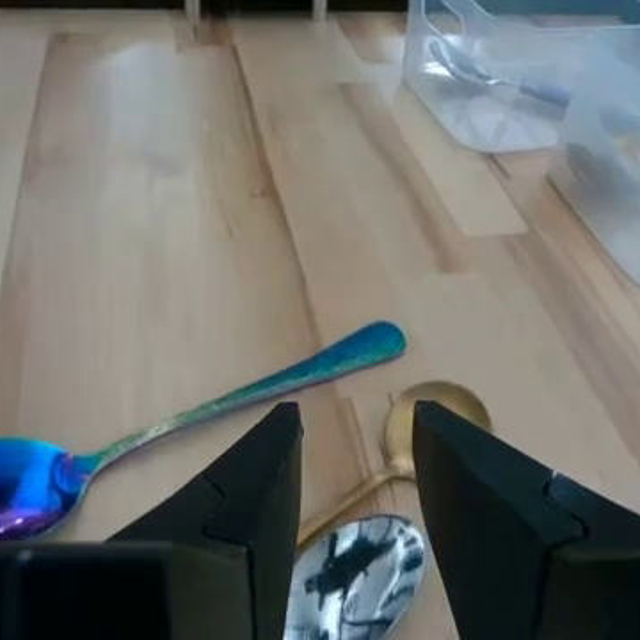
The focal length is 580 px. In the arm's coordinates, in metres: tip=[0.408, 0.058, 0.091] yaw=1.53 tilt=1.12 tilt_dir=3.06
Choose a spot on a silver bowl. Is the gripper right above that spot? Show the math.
Silver bowl: pixel (358, 568)
Going straight down, the gripper lands at: (322, 595)
Error right in the image ~ 0.012 m
Error up in the image ~ 0.008 m
Image right, in the arm's axes = (cos(yaw), sin(yaw)) = (cos(1.53), sin(1.53)) = (0.041, 0.999)
Image up, in the arm's axes = (-sin(yaw), cos(yaw)) = (-0.999, 0.041)
Move = error right * image right + error up * image up = 0.012 * (0.041, 0.999) + 0.008 * (-0.999, 0.041) = (-0.008, 0.012) m
Goal = tip + move = (0.408, 0.058) + (-0.008, 0.012) = (0.400, 0.070) m
Distance to move = sqrt((-0.008)**2 + 0.012**2) = 0.014 m
Lined up (within 0.02 m)? 0.014 < 0.02, so yes
